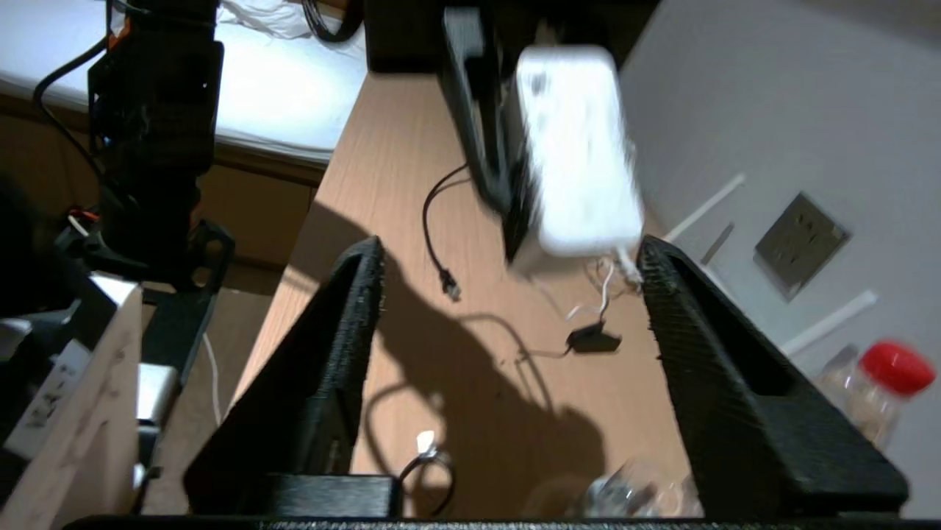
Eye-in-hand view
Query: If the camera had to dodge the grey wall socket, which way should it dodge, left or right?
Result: Left
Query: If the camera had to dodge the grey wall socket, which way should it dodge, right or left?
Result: Left
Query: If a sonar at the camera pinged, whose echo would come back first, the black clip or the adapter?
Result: The adapter
